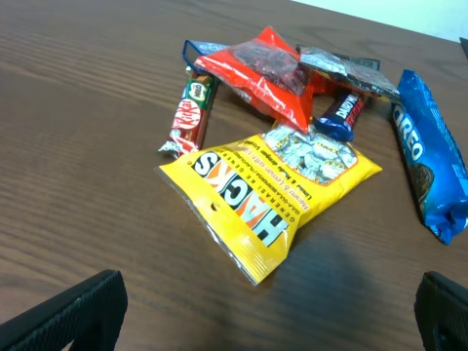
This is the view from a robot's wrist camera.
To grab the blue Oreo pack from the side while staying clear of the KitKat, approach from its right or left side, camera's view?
right
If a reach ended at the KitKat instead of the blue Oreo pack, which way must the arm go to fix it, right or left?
right
